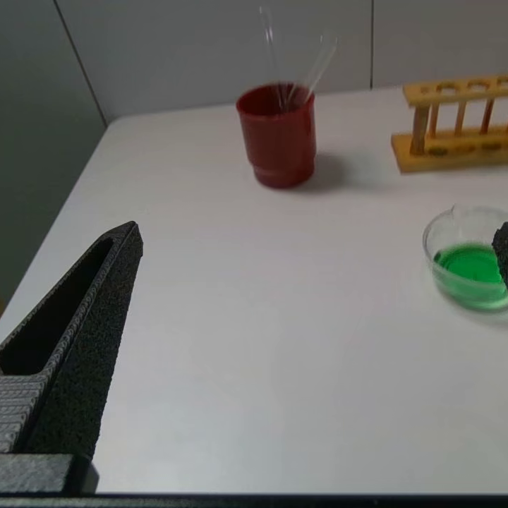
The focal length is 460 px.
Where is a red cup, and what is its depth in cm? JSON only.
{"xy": [280, 132], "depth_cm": 45.4}
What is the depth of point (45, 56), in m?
0.631
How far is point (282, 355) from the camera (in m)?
0.352
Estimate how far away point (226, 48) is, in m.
0.625
